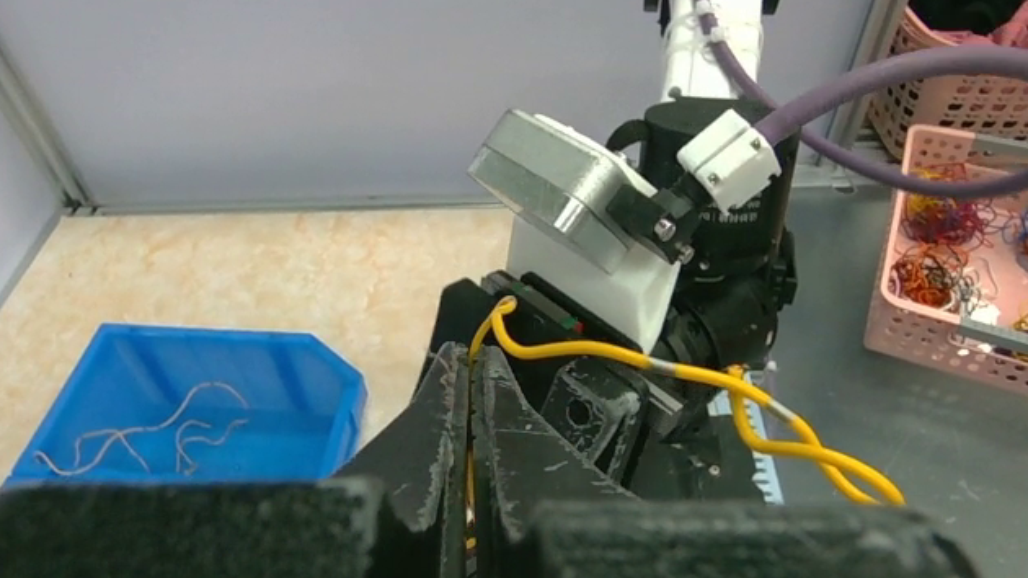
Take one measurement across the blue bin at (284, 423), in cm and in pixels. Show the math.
True size ~ 25.8 cm
Opposite edges: (53, 405), (364, 399)
Size in the image = sqrt((364 - 53)**2 + (405 - 399)**2) = 311 px
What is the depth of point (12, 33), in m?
0.825
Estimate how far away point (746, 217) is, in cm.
25.6
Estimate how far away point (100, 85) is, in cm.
87.0
